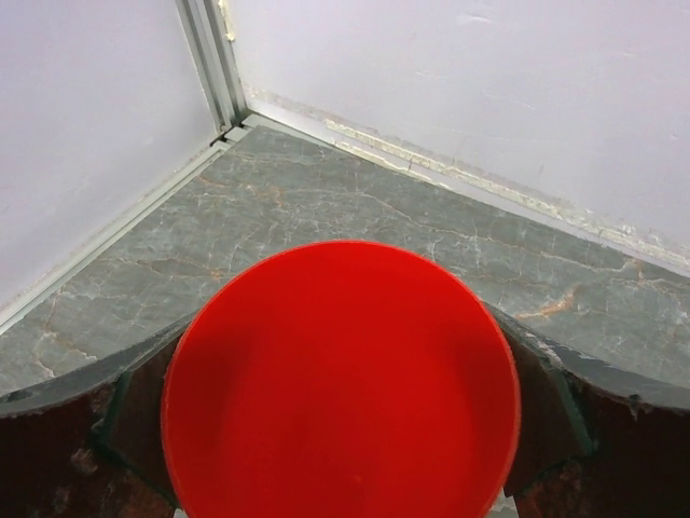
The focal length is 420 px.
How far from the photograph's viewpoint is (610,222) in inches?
12.64

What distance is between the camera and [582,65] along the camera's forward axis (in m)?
0.264

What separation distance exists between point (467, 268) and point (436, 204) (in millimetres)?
72

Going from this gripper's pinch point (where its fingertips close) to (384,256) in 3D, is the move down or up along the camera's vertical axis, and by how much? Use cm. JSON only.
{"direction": "up", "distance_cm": 2.0}

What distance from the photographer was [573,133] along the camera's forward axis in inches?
11.62

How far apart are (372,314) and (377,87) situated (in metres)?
0.313

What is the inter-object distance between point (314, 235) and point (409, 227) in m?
0.079

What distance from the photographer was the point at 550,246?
33.0 centimetres

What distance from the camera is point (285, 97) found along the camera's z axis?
446 millimetres

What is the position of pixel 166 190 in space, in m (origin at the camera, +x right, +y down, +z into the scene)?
(-0.185, -0.068, 0.419)

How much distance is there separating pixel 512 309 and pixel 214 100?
0.380 metres

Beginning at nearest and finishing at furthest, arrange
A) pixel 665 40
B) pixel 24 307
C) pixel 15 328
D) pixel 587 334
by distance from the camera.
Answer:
pixel 665 40 → pixel 587 334 → pixel 15 328 → pixel 24 307

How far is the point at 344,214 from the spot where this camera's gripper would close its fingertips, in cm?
22.1

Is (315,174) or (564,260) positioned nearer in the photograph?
(564,260)

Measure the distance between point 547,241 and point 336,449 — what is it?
292mm

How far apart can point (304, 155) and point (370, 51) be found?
0.116 meters

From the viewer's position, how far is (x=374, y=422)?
0.096 metres

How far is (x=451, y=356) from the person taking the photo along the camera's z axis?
98 millimetres

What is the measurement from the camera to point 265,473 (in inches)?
3.58

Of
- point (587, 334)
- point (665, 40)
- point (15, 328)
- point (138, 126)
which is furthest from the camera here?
point (138, 126)

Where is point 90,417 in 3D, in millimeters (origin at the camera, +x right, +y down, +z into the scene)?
(-46, 28, 74)

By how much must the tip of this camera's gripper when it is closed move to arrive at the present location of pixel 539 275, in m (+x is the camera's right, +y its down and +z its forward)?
(0.142, -0.006, 0.163)

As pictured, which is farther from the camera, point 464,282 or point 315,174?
point 315,174

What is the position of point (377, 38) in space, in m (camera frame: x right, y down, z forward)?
(0.021, -0.176, 0.336)

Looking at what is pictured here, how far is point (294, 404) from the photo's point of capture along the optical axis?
9.8cm

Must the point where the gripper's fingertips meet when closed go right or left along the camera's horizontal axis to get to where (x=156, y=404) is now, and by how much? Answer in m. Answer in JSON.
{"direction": "left", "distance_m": 0.043}

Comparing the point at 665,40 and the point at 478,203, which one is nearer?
the point at 665,40
